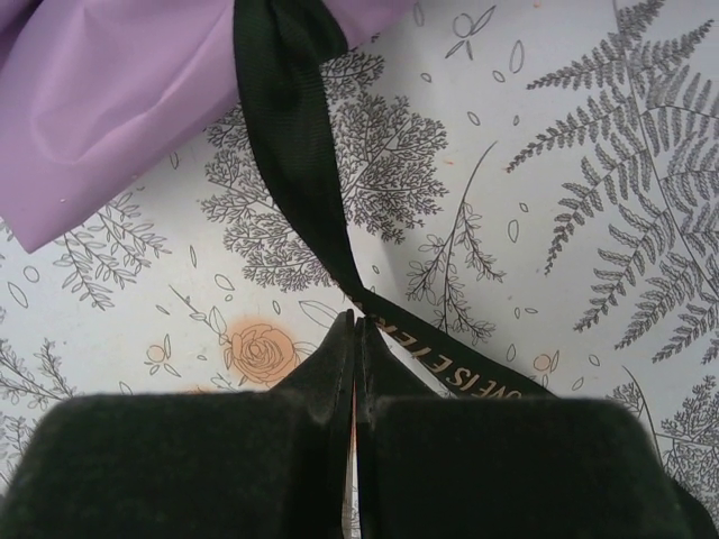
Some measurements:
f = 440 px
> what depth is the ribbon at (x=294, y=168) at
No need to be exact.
12 centimetres
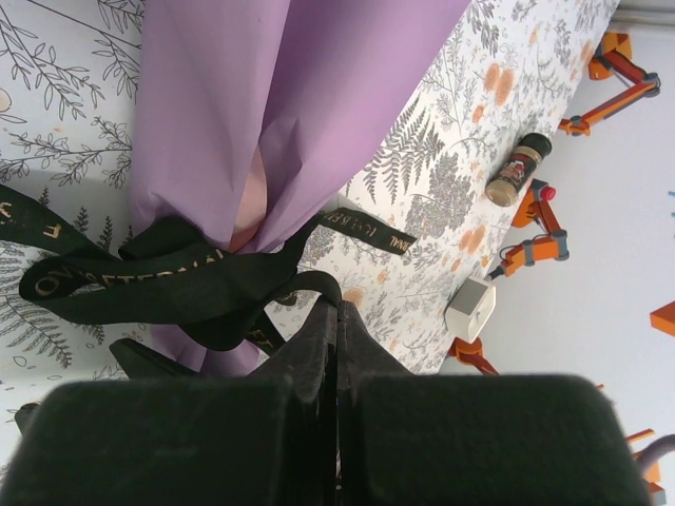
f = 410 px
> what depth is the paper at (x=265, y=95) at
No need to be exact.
15 centimetres
